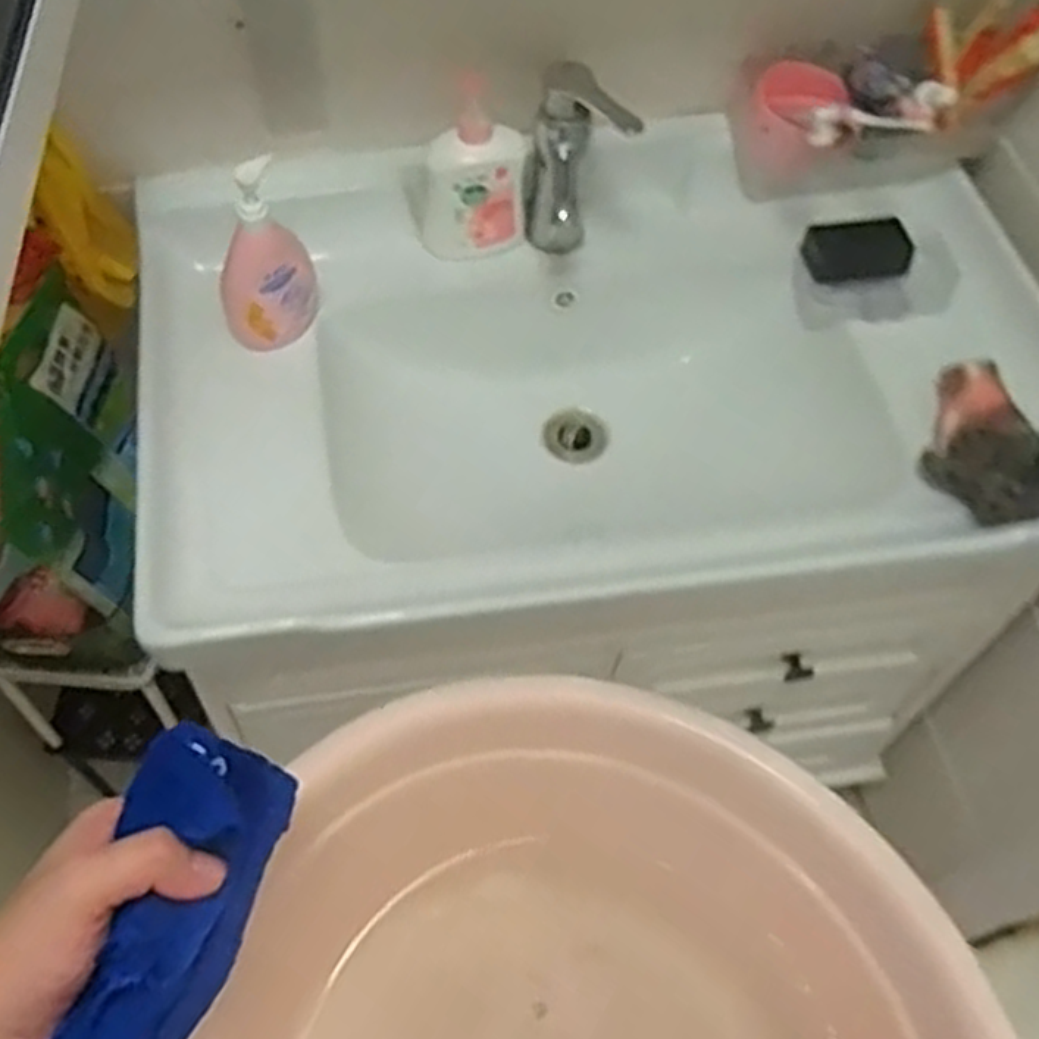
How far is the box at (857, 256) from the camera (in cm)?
99.6
